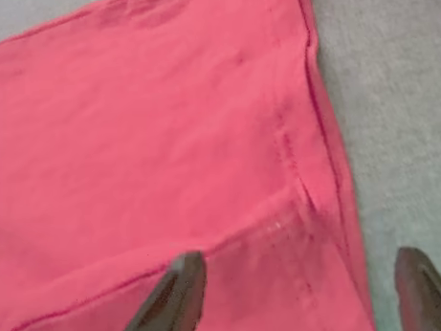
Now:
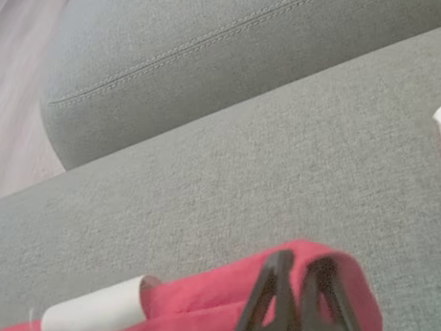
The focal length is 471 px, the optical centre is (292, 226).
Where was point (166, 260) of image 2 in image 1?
out of view
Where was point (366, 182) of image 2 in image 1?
out of view
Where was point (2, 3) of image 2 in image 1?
out of view
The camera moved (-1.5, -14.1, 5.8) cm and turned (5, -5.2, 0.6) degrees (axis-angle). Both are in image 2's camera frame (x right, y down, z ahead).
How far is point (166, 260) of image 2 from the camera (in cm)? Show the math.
Match in image 1: out of view, so can't triangulate
Depth ≈ 23.1 cm
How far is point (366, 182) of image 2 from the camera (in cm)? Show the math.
Match in image 1: out of view, so can't triangulate
Depth ≈ 21.5 cm
